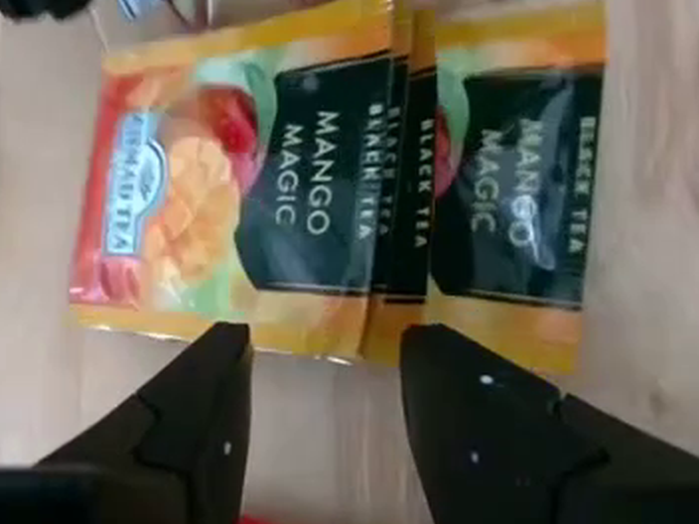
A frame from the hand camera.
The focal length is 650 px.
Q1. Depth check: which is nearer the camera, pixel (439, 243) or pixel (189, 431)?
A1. Pixel (189, 431) is the nearer one.

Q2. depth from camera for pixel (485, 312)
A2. About 0.119 m.

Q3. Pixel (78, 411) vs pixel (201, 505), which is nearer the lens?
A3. It looks like pixel (201, 505) is nearer.

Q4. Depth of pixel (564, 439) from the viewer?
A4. I'd estimate 0.070 m.

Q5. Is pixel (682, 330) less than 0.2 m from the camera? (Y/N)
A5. Y

